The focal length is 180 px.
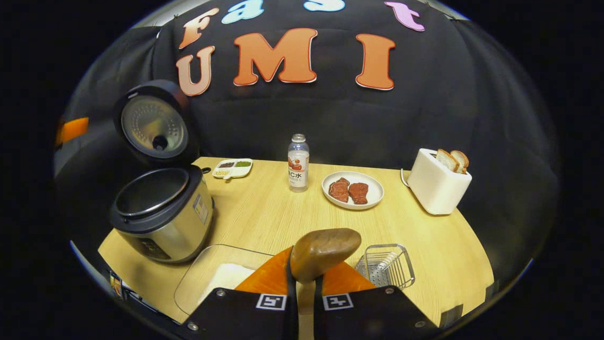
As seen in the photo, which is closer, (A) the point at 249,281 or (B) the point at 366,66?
(A) the point at 249,281

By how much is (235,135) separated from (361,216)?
2.091ft

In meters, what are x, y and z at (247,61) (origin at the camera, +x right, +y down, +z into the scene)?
(-0.217, -0.495, 0.529)

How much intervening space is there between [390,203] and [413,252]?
0.196 meters

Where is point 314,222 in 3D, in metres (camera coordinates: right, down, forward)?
(0.030, 0.144, 0.395)

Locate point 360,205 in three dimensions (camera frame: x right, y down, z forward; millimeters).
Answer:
(149, 102, 410)

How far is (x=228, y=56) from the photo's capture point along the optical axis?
0.516 metres

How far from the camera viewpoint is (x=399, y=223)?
362 mm

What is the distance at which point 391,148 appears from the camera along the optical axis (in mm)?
626

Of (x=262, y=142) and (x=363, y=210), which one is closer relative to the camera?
(x=363, y=210)

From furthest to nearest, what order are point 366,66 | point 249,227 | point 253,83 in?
point 253,83 → point 366,66 → point 249,227

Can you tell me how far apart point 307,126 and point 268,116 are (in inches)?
6.52

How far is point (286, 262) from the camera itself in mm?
109

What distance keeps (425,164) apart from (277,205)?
467mm

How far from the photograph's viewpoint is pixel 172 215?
0.683ft

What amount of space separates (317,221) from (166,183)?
36.1 cm

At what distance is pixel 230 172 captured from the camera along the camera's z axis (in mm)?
614

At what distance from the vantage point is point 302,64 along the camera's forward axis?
1.701 feet

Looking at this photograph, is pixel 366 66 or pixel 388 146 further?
pixel 388 146

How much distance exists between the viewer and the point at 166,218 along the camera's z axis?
19.9 centimetres

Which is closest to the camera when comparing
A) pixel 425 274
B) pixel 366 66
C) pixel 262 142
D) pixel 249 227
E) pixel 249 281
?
pixel 249 281

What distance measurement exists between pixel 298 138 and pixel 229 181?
1.053 ft

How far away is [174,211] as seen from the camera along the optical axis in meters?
0.215
